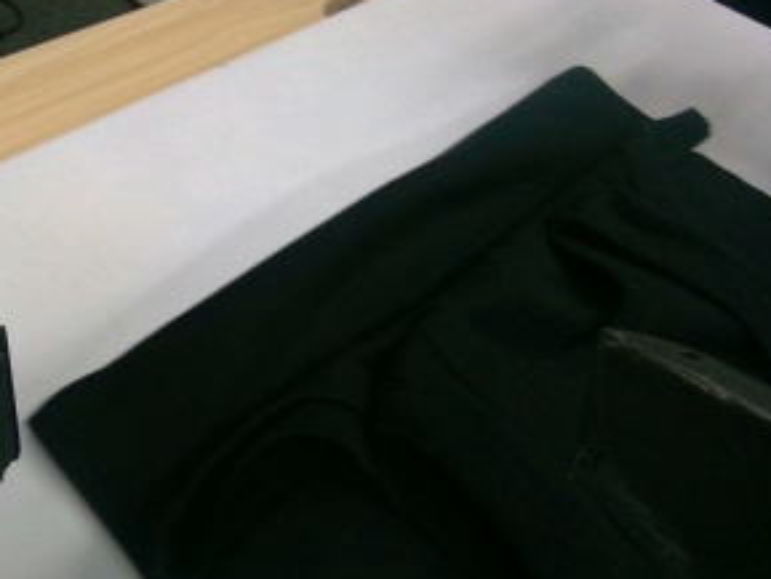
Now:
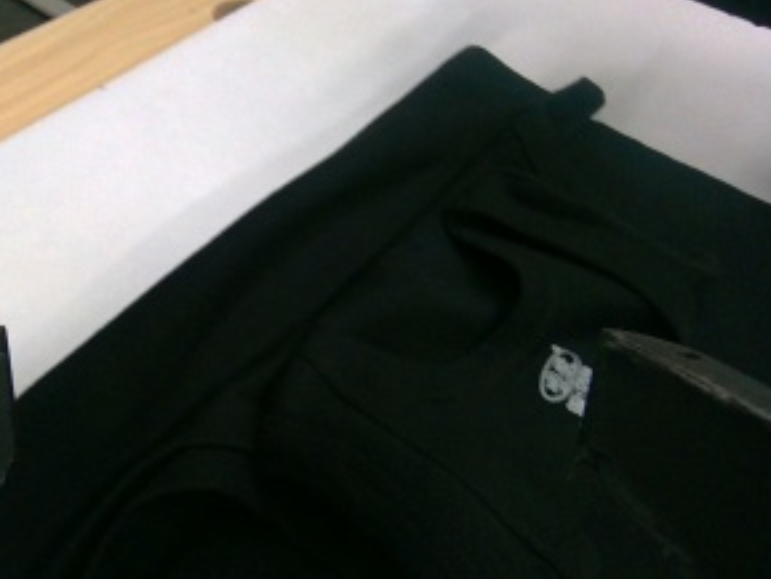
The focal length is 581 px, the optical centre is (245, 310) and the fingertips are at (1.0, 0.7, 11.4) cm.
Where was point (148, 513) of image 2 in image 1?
[268, 453]
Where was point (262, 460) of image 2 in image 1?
[374, 421]
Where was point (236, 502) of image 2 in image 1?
[345, 456]
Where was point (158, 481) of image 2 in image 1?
[282, 425]
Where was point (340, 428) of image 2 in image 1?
[449, 401]
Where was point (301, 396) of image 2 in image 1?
[416, 367]
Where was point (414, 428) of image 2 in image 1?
[517, 411]
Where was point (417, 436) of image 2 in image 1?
[519, 419]
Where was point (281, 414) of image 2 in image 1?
[396, 381]
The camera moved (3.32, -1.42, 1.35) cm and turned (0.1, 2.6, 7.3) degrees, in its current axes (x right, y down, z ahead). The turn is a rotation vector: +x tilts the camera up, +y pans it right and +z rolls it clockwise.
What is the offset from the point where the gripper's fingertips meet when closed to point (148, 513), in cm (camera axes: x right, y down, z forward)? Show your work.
Match in image 1: (268, 453)
Lens distortion: small
Without the rotation = (268, 453) rotated by (-0.1, -2.6, -7.3) degrees = (260, 451)
Parallax in x = 260 - 148 = 112 px
Pixels from centre = 260 - 245 = 15 px
Depth = (focal length * move right - pixels from centre * move ahead) / parallax = (581 * 3.32 - 15 * 1.35) / 112 = (1928.92 - 20.25) / 112 = 1908.67 / 112 = 17.0 cm
Right of the camera = (x - centre x) * depth / focal length = (148 - 245) * 17.0 / 581 = -2.8 cm
Down from the camera = (y - centre y) * depth / focal length = (513 - 310) * 17.0 / 581 = 5.9 cm
From the fingertips = (right, down, depth) - fingertips = (-2.8, 5.9, 17.0) - (1.0, 0.7, 11.4) = (-3.8, 5.2, 5.6) cm
Between the fingers? no
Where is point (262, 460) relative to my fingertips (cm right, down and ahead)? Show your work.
Match in image 1: (374, 421)
Lens distortion: small
Without the rotation = (374, 421) rotated by (-0.1, -2.6, -7.3) degrees = (360, 406)
Parallax in x = 360 - 262 = 98 px
Pixels from centre = 360 - 245 = 115 px
Depth = (focal length * move right - pixels from centre * move ahead) / parallax = (581 * 3.32 - 115 * 1.35) / 98 = (1928.92 - 155.25) / 98 = 1773.67 / 98 = 18.1 cm
Right of the camera = (x - centre x) * depth / focal length = (262 - 245) * 18.1 / 581 = 0.5 cm
Down from the camera = (y - centre y) * depth / focal length = (460 - 310) * 18.1 / 581 = 4.7 cm
From the fingertips = (right, down, depth) - fingertips = (0.5, 4.7, 18.1) - (1.0, 0.7, 11.4) = (-0.5, 4.0, 6.7) cm
Between the fingers? no
